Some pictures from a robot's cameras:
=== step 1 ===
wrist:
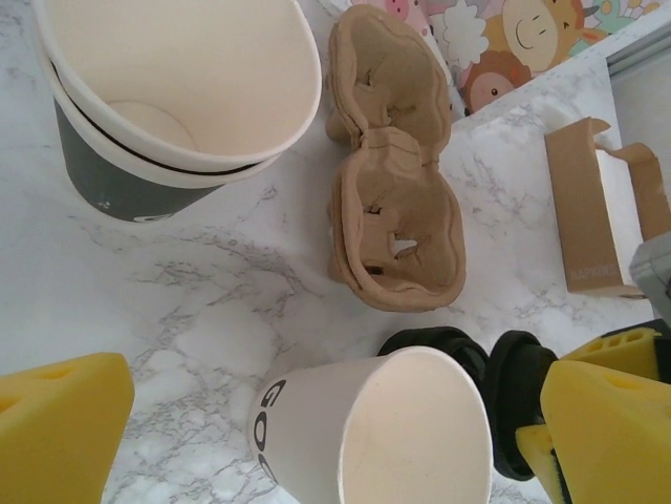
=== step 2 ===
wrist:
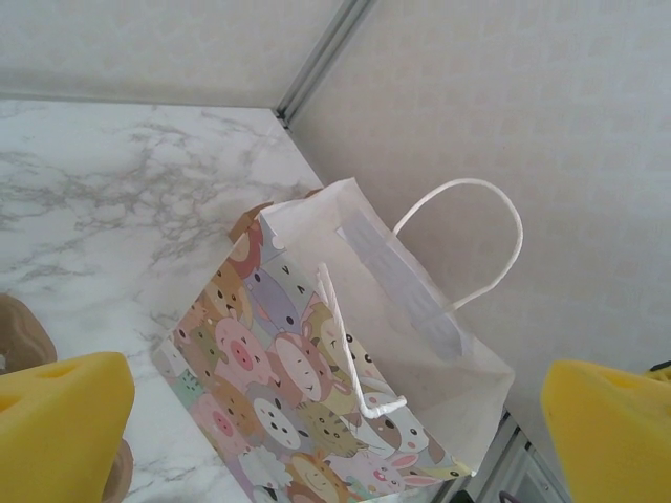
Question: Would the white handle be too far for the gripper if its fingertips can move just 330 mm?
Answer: No

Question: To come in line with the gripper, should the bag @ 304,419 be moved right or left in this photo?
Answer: Right

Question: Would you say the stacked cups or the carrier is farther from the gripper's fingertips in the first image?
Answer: The carrier

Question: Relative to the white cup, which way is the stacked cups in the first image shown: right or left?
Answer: Left

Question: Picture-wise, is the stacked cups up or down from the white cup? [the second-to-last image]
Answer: Up

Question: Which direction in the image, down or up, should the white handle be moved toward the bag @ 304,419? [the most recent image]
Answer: Down

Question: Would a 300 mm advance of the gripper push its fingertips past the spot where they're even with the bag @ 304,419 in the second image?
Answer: Yes

